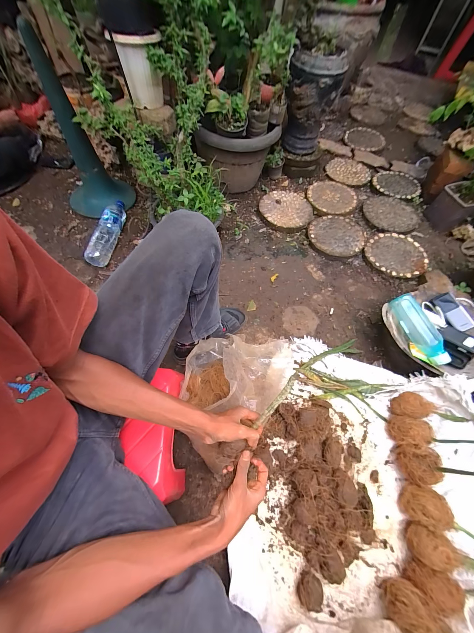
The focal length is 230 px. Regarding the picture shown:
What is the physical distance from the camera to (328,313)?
2.853ft

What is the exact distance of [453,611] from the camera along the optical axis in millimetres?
472

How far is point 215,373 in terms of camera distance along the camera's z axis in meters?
0.674

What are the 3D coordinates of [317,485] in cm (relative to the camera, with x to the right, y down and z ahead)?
(19.6, 41.2, 56.6)

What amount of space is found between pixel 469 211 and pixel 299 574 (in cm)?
141.5

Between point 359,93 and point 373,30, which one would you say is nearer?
point 373,30

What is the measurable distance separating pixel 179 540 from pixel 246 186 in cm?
122.2

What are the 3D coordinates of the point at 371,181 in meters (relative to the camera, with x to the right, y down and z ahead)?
(0.683, -0.685, 1.186)

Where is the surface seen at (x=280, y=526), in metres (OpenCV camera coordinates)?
(0.108, 0.517, 0.575)

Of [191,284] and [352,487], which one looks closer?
[191,284]

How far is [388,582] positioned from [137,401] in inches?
27.33

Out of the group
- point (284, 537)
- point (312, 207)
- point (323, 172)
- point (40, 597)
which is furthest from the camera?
point (323, 172)

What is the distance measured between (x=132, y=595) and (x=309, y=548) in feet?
1.352

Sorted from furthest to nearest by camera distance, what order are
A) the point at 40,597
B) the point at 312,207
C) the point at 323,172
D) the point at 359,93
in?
the point at 359,93 > the point at 323,172 > the point at 312,207 > the point at 40,597

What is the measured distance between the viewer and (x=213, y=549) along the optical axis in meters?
0.356

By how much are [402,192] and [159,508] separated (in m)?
1.522

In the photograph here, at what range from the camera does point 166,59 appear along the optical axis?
1.971 ft

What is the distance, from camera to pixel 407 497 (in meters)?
0.570

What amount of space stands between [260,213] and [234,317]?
565mm

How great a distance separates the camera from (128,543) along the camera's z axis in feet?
1.111

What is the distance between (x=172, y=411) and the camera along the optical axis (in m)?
0.416

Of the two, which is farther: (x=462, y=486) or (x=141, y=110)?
(x=141, y=110)

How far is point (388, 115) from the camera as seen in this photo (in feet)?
4.892
